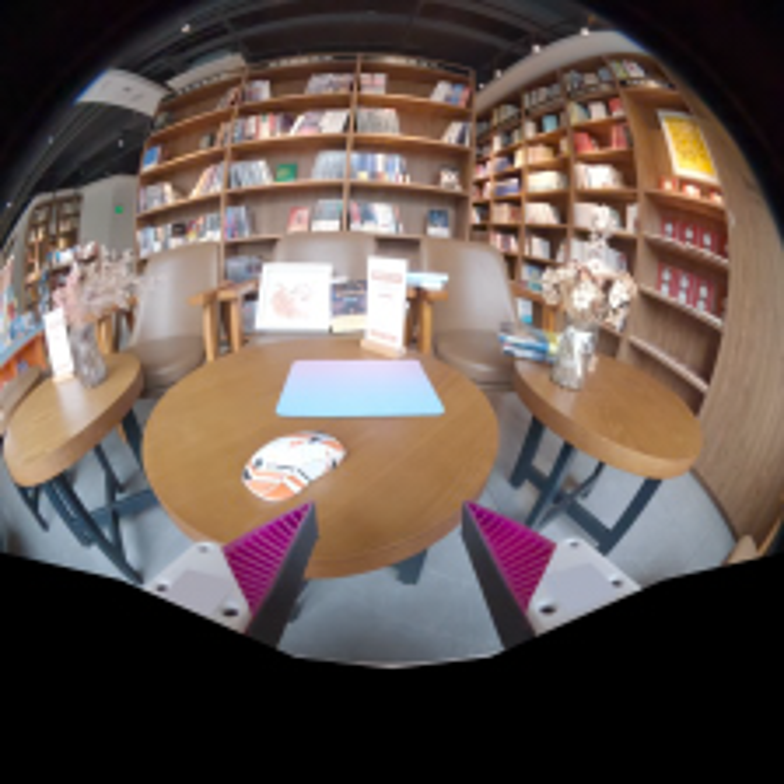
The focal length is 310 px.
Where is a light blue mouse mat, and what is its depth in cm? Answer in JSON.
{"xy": [365, 390], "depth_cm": 51.6}
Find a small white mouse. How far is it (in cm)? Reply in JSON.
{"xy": [295, 460], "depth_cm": 31.8}
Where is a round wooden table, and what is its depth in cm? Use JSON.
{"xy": [404, 456], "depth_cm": 37.5}
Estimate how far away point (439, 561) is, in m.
0.736
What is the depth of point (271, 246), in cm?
196.8
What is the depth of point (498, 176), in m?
2.903
